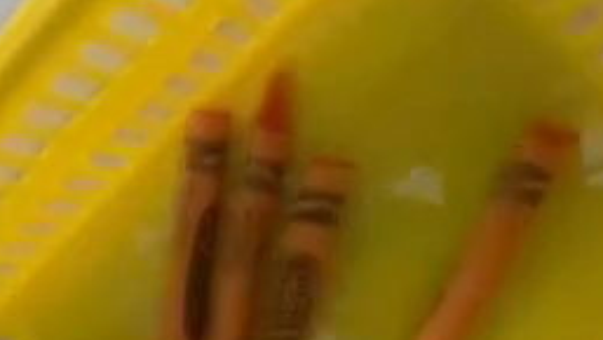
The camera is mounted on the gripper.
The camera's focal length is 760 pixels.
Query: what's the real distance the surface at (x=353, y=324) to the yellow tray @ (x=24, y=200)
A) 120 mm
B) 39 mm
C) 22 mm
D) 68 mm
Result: D
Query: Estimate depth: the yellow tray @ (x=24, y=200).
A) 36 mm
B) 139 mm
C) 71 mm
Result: B
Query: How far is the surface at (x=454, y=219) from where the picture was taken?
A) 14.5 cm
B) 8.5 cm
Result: A
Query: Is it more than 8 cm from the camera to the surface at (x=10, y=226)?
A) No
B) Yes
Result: B
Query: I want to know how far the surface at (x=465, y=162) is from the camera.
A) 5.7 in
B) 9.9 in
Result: A
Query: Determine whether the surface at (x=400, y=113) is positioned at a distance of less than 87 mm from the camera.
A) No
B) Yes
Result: A
